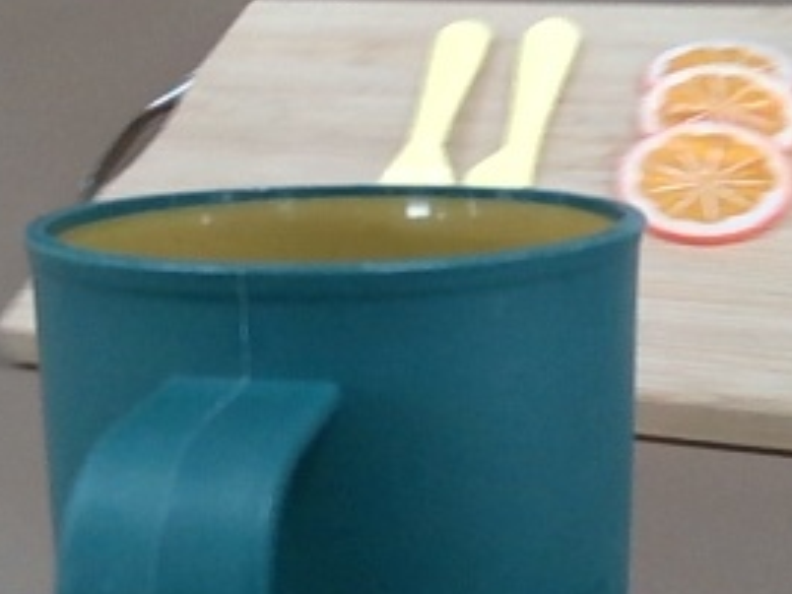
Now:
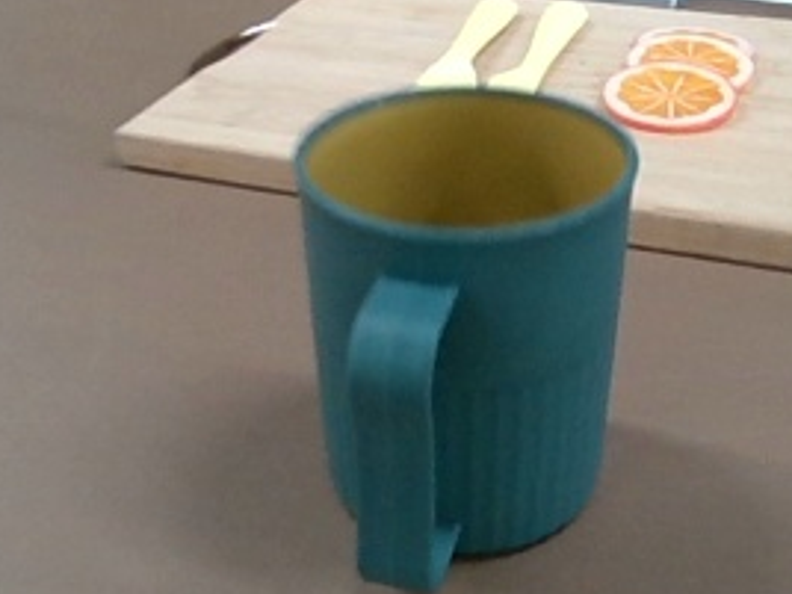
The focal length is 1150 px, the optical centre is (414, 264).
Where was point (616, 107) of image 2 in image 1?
[639, 207]
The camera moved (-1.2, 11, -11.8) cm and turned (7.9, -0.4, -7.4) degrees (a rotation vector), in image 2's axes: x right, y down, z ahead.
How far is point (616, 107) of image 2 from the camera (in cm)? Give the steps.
Same point in image 1: (639, 207)
Lens distortion: small
Corrected for the turn = (639, 207) rotated by (-7.9, 0.4, 7.4) degrees = (644, 396)
Disparity in y = 396 - 107 = 289 px
Pixels from centre = 396 - 264 = 132 px
Depth = (focal length × move down - pixels from centre × move ahead) / disparity = (1150 × 11 - 132 × (-11.8)) / 289 = (12650 - (-1557.6)) / 289 = 14207.6 / 289 = 49.2 cm
